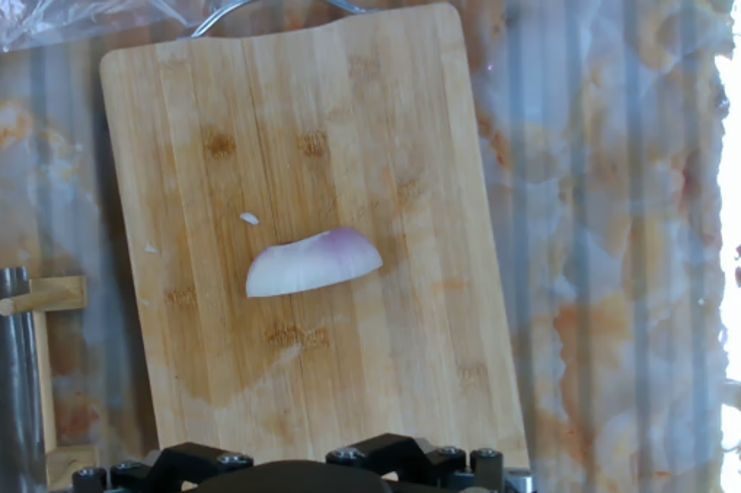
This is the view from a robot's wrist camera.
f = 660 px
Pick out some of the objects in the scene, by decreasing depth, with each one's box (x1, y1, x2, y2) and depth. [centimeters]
wooden cutting board: [102, 4, 527, 467], 42.8 cm
red onion piece: [246, 228, 383, 298], 40.1 cm

